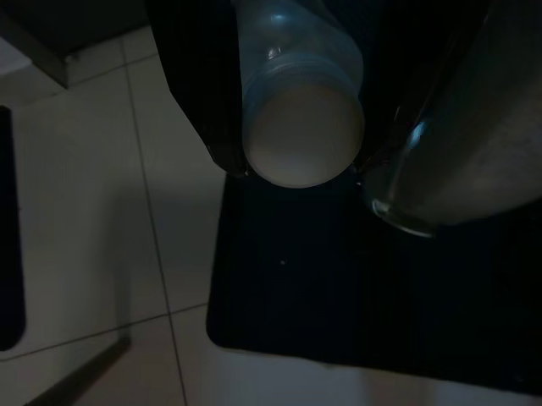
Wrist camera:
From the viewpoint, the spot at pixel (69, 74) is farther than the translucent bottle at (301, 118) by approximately 0.809 metres.
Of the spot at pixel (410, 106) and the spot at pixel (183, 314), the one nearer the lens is the spot at pixel (410, 106).
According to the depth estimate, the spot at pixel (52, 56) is 0.838 metres from the camera.
